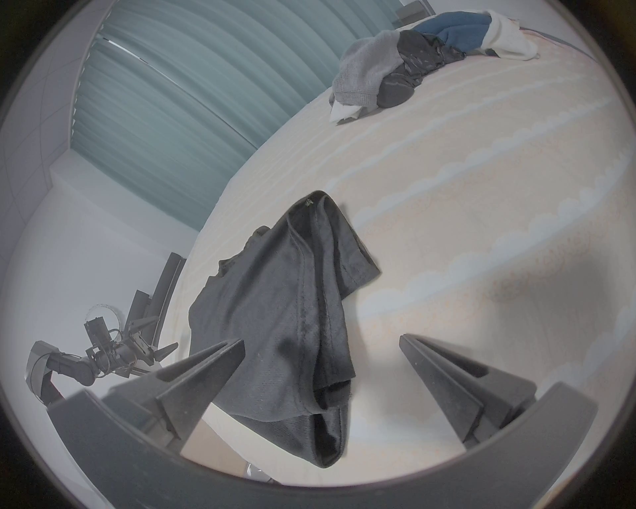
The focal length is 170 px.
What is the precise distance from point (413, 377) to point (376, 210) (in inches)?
4.88

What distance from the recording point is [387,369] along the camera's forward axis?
81mm

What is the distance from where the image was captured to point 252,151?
137.4 cm

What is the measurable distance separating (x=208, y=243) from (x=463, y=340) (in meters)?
0.734

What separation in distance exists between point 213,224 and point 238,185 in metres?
0.237

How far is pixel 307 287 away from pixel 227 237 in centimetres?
38.3

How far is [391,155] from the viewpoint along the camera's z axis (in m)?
0.158

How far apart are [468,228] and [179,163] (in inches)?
85.89

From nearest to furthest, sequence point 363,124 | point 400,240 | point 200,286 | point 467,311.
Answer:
point 467,311 < point 400,240 < point 363,124 < point 200,286

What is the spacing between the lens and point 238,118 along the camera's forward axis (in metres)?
1.118

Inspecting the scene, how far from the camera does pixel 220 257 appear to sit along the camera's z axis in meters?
0.381

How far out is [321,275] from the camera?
4.85 inches

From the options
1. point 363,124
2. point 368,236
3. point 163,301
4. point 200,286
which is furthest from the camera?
point 163,301

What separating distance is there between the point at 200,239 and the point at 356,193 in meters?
0.940

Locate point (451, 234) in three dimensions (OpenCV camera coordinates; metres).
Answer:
(0.084, -0.013, 0.091)

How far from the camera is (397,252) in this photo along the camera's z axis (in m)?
0.112

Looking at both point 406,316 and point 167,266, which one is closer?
point 406,316

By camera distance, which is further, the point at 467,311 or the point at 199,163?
the point at 199,163

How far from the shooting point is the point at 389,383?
0.252 ft

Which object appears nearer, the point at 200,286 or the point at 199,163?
the point at 200,286

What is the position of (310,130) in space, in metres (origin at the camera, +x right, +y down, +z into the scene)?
(-0.021, -0.346, 0.413)

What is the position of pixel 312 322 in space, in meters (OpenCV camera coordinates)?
(-0.003, 0.042, 0.104)

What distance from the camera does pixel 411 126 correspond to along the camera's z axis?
0.158 meters
